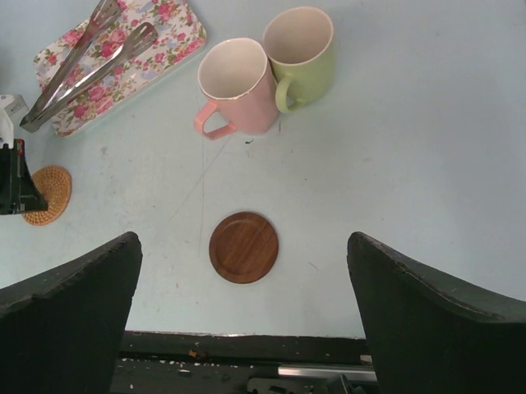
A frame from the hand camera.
Pushing the round woven straw-coloured coaster at pixel (50, 178) leftward: does that bring it nearer the image centre? Answer: no
Which side edge of the frame is the round woven straw-coloured coaster at pixel (50, 178) farthest from: left or right? Answer: right
